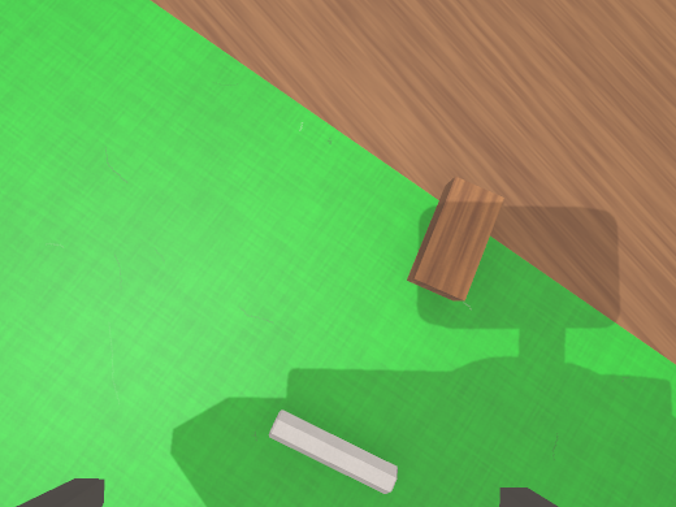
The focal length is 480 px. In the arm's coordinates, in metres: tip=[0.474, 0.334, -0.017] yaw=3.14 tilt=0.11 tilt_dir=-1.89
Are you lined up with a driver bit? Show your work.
Driver bit: at (334, 453)
Where the gripper would land: (305, 453)
Error right in the picture: about 0.009 m
Error up in the picture: about 0.002 m
Picture right, in the arm's axes = (cos(yaw), sin(yaw)) = (cos(3.14), sin(3.14)) = (-1.000, 0.002)
Picture up, in the arm's axes = (-sin(yaw), cos(yaw)) = (-0.002, -1.000)
Move = error right * picture right + error up * picture up = 0.009 * (-1.000, 0.002) + 0.002 * (-0.002, -1.000) = (-0.009, -0.002) m
Goal = tip + move = (0.474, 0.334) + (-0.009, -0.002) = (0.465, 0.332) m
Length of the move = sqrt((-0.009)^2 + (-0.002)^2) = 0.009 m
Lined up (within 0.02 m)? 0.009 < 0.02, so yes
